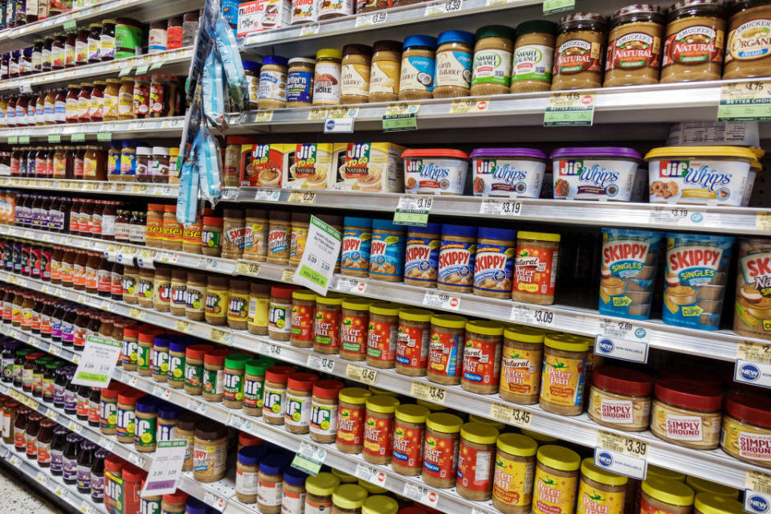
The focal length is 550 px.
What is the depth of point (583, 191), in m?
0.816
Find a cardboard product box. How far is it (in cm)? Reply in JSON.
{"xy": [370, 168], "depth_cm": 101.8}
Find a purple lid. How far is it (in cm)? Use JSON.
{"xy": [597, 152], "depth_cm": 79.7}
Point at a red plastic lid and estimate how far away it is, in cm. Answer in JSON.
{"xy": [688, 394], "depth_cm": 75.5}
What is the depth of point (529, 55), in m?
0.855
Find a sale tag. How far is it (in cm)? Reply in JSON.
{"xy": [318, 257], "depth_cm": 102.2}
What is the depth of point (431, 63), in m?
0.965
